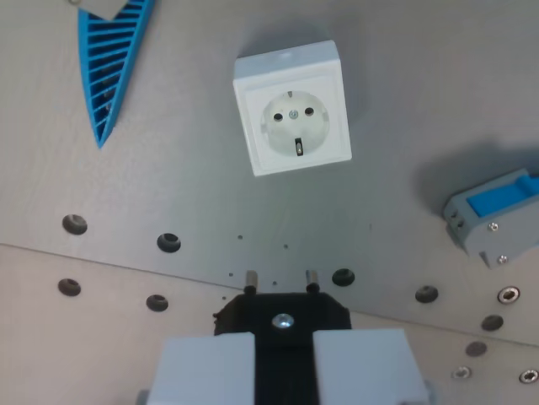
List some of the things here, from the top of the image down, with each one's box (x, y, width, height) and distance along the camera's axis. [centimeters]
1. blue ribbed plastic part: [78, 0, 76, 148]; 30.0 cm
2. white power socket: [234, 40, 117, 136]; 30.4 cm
3. blue ribbed plastic part: [467, 176, 72, 41]; 34.5 cm

